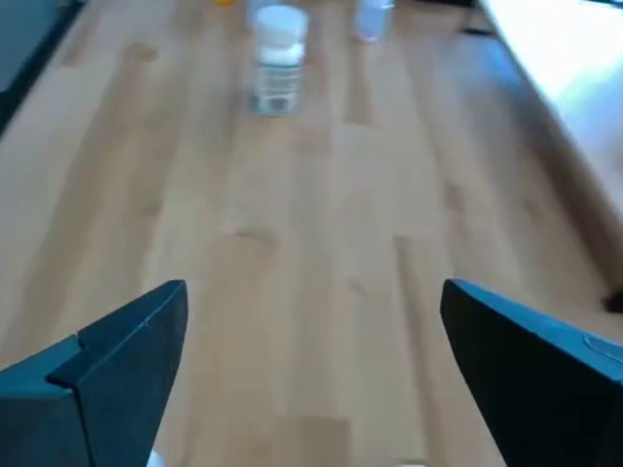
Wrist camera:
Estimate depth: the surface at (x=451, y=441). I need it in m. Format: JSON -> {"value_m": 0.232}
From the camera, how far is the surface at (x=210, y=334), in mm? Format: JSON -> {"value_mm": 248}
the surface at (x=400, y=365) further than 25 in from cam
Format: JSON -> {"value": false}
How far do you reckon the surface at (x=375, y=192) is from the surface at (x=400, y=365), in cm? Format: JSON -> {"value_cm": 14.9}
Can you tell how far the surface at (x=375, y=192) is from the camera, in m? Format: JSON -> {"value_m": 0.354}
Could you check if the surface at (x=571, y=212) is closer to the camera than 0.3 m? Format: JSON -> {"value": false}
